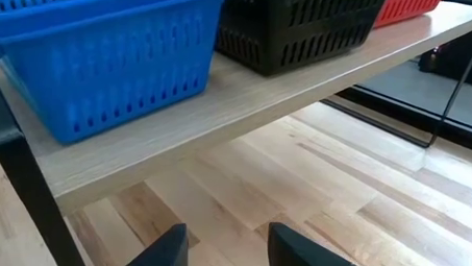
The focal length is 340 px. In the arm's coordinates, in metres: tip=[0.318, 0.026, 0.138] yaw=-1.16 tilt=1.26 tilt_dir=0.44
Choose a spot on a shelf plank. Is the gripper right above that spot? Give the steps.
Shelf plank: at (91, 168)
Spot straight below the gripper: below the image
Gap right in the image: about -0.063 m
Gap up in the image: about 0.051 m
Image right, in the arm's axes = (cos(yaw), sin(yaw)) = (cos(-1.16), sin(-1.16)) = (0.399, -0.917)
Image up, in the arm's axes = (-sin(yaw), cos(yaw)) = (0.917, 0.399)
Move = gap right * image right + gap up * image up = -0.063 * (0.399, -0.917) + 0.051 * (0.917, 0.399) = (0.022, 0.078) m
Target = tip + move = (0.318, 0.026) + (0.022, 0.078) = (0.340, 0.104) m
Length of the move = sqrt(0.022^2 + 0.078^2) = 0.081 m
Lined up (within 0.02 m)? 0.081 >= 0.02, so no
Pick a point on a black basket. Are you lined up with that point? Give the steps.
Black basket: at (288, 28)
Spot straight below the gripper: below the image
Gap right in the image: about 0.040 m
Gap up in the image: about 0.132 m
Image right, in the arm's axes = (cos(yaw), sin(yaw)) = (cos(-1.16), sin(-1.16)) = (0.399, -0.917)
Image up, in the arm's axes = (-sin(yaw), cos(yaw)) = (0.917, 0.399)
Move = gap right * image right + gap up * image up = 0.040 * (0.399, -0.917) + 0.132 * (0.917, 0.399) = (0.137, 0.016) m
Target = tip + move = (0.318, 0.026) + (0.137, 0.016) = (0.455, 0.042) m
Length of the move = sqrt(0.137^2 + 0.016^2) = 0.138 m
Lined up (within 0.02 m)? 0.138 >= 0.02, so no
